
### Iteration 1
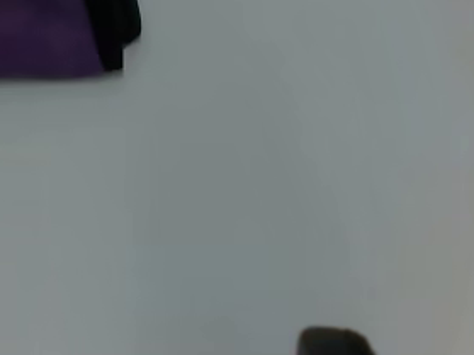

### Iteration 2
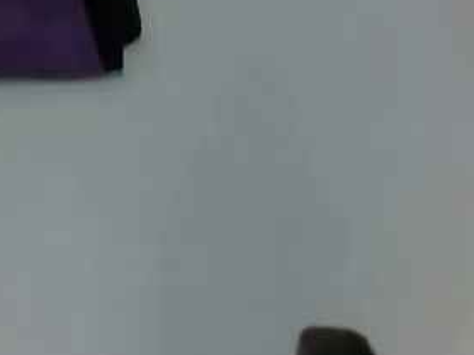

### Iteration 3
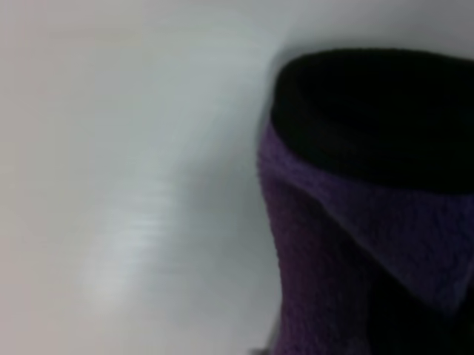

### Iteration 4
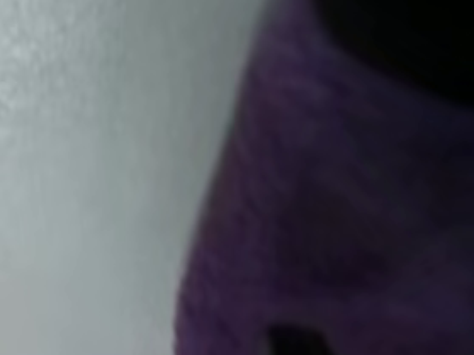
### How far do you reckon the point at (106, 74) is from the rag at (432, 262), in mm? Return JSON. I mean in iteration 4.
{"result_mm": 54}

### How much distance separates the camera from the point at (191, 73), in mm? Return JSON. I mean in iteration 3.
{"result_mm": 115}

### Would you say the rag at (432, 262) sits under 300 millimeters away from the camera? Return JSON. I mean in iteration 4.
{"result": true}

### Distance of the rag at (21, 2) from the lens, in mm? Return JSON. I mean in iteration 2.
{"result_mm": 553}

